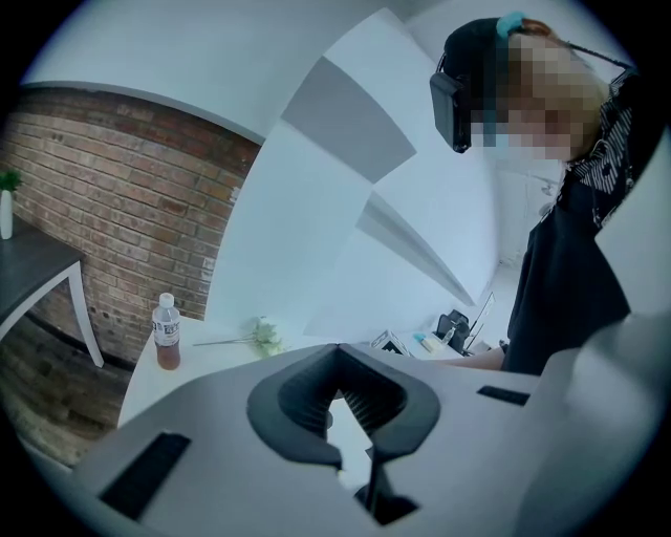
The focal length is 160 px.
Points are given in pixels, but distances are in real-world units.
Query: Find the distance between point (318, 363) and point (243, 286). No need to be exact.
Result: The distance is about 0.48 meters.
Query: Point (272, 179) is how far from the camera? No need to be exact.
Result: Close to 0.42 meters.
Query: From this vantage point, how far off is point (243, 286)? No need to be exact.
Result: Point (243, 286) sits about 0.47 meters away.
